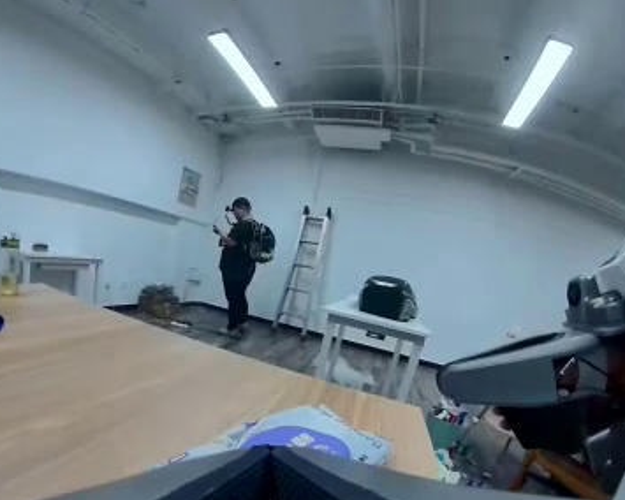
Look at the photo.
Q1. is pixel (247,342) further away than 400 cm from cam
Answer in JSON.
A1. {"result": false}

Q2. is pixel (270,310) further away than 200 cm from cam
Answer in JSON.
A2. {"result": true}

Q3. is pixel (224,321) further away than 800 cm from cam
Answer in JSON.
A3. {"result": false}

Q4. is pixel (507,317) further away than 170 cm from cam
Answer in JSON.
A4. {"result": true}

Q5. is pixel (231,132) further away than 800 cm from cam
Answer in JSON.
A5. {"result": false}

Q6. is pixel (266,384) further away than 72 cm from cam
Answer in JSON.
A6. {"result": false}

